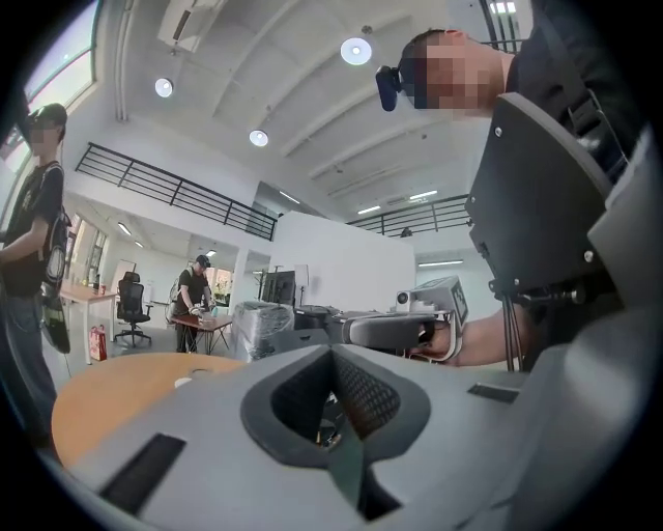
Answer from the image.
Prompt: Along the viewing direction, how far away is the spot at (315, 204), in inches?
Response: Roughly 354.0 inches.

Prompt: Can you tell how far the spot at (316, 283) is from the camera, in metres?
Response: Roughly 4.598 metres.

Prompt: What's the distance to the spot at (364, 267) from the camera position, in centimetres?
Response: Roughly 372.1 centimetres.

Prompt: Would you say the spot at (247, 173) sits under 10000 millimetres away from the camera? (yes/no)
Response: Yes.

